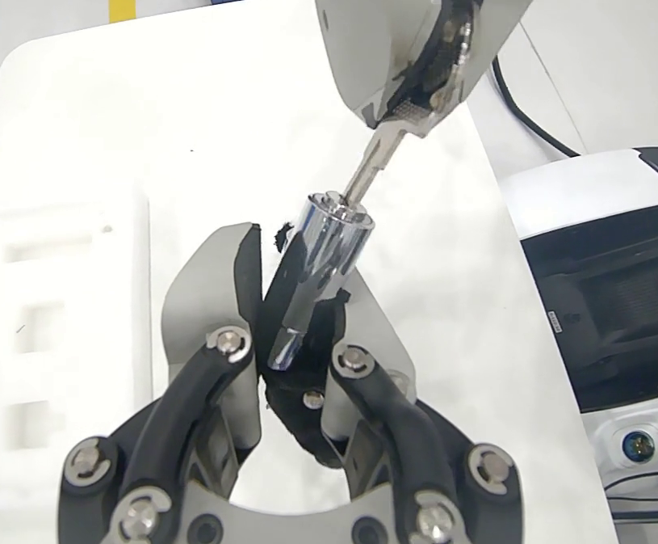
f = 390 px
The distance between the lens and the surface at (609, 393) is 68.0 centimetres.
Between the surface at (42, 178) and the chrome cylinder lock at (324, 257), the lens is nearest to the chrome cylinder lock at (324, 257).
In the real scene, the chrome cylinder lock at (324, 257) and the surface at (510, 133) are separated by 128.6 centimetres, point to point.
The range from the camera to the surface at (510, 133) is 119.1 centimetres.
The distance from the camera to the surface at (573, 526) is 35.4 centimetres.
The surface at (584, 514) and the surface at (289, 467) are 26.9 centimetres apart.
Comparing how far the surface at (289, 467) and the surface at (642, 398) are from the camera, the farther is the surface at (642, 398).
